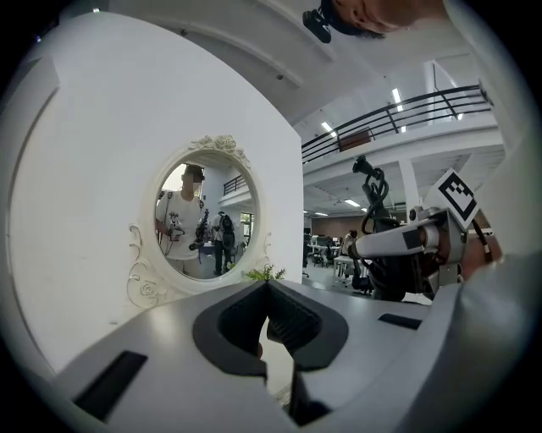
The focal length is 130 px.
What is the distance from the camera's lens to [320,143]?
3.01m

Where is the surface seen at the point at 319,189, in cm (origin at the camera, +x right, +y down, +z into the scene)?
(165.9, -83.4, 386.3)

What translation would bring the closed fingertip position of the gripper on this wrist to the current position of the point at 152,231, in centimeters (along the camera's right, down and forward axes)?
(-40.6, 0.0, 23.7)

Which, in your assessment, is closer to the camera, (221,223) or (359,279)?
(221,223)

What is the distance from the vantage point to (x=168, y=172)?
1.275ft

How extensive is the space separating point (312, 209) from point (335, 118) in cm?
360.2

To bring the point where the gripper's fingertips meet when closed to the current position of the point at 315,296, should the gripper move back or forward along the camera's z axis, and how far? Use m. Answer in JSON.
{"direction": "back", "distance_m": 0.039}

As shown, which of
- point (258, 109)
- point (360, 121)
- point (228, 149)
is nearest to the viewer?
point (228, 149)

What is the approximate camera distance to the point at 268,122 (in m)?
0.79

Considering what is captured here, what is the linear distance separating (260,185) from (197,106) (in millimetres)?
521

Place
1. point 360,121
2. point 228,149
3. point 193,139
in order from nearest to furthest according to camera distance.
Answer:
point 193,139 < point 228,149 < point 360,121

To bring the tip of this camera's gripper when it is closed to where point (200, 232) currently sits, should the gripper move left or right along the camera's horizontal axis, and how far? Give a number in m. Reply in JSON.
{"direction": "left", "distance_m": 0.287}

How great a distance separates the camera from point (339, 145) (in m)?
2.51

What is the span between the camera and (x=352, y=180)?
2920 mm

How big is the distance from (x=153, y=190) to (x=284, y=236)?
0.69 m

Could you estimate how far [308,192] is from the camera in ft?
13.44

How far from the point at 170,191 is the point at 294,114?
5.12 meters

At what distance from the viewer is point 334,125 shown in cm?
398.3

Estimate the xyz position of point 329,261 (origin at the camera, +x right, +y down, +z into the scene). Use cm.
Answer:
(233.4, 173.6, 436.3)

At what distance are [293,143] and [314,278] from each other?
3.50m

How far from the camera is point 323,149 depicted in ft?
9.60

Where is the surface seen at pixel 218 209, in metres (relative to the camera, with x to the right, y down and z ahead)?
(-0.221, -0.029, 0.553)

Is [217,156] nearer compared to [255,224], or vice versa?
[217,156]

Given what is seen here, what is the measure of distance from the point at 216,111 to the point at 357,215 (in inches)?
234.66

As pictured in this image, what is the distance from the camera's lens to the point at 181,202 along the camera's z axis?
17.51 inches

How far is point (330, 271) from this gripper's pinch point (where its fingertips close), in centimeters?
449.6
